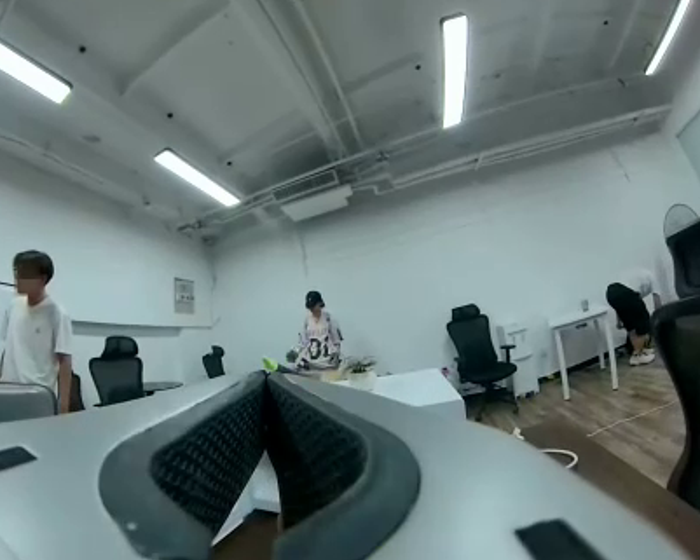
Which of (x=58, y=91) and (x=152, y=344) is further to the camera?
(x=152, y=344)

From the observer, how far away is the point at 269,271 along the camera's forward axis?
4135 mm

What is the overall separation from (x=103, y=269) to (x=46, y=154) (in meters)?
1.529

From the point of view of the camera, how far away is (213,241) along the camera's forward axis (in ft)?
14.753

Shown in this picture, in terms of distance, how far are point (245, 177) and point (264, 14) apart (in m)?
2.365

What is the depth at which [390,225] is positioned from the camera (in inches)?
149.29

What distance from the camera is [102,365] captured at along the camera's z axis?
1.502m

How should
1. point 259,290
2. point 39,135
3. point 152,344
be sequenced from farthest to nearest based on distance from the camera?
point 259,290, point 152,344, point 39,135

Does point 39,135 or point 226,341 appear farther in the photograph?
point 226,341

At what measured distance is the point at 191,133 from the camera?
2364 millimetres

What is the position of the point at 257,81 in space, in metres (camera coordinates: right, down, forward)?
(-0.812, -1.985, 2.077)

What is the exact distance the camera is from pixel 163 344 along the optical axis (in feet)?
10.191

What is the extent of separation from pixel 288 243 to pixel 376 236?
4.528 ft

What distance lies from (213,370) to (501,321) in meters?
3.807

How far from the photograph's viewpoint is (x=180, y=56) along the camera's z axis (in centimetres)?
150.0

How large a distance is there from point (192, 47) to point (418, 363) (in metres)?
4.223

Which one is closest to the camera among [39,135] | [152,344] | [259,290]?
[39,135]

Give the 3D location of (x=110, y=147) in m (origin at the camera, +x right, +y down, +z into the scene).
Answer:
(-2.569, -1.465, 1.898)

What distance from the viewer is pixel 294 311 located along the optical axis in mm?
3950

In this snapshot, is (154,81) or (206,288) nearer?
(154,81)

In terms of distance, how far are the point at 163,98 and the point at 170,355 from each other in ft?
11.112

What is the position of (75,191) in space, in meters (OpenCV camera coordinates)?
(-3.181, -1.015, 1.920)

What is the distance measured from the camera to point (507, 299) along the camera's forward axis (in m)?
3.306
